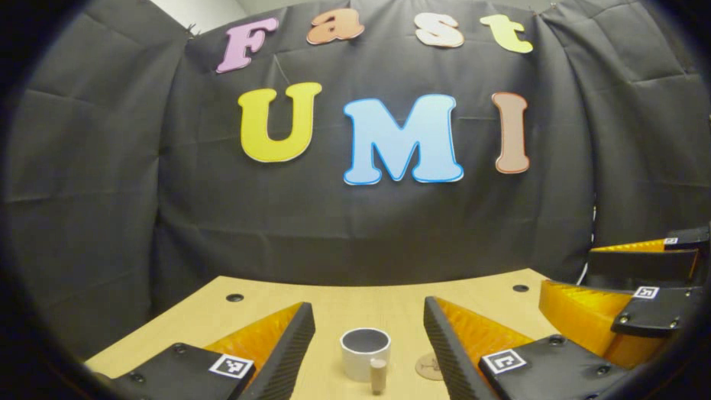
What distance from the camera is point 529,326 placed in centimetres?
38.7

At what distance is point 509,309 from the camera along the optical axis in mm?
487

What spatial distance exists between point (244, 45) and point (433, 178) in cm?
99.3

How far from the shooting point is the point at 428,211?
753mm

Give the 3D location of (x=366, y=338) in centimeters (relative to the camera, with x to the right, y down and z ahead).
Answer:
(1.8, 29.2, 38.5)

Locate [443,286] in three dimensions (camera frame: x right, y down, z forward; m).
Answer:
(0.273, 0.312, 0.690)

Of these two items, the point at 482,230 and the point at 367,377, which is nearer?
the point at 367,377

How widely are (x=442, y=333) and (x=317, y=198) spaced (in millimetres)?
714

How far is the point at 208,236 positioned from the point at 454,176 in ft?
3.12

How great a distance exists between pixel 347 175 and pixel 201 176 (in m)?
0.58

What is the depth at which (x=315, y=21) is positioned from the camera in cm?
72.9

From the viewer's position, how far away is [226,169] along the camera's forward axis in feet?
2.65

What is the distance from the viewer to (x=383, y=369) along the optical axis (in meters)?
0.28

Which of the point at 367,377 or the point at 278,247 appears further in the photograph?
the point at 278,247

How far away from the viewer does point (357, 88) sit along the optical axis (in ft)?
2.44

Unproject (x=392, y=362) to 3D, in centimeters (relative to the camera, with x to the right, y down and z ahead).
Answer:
(6.5, 34.7, 35.9)

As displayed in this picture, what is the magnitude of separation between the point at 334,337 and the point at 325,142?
24.95 inches

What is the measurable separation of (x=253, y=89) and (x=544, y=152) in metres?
1.10

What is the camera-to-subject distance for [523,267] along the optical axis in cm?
69.6

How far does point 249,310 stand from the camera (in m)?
0.55

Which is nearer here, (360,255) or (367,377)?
(367,377)
